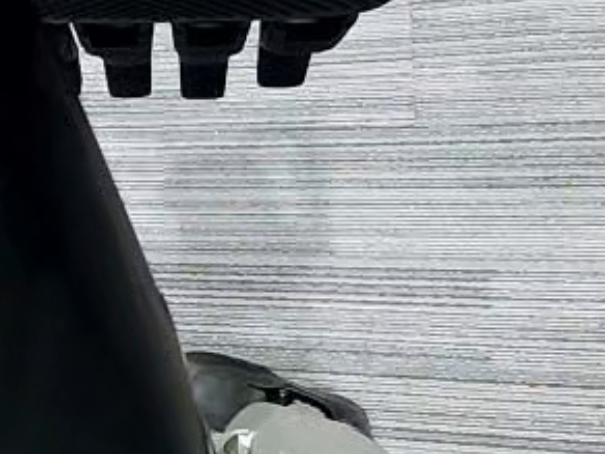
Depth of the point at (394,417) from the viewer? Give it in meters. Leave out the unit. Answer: 0.616
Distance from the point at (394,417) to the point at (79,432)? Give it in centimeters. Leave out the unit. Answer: 58.5
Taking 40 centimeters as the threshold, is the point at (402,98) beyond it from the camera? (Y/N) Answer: Y
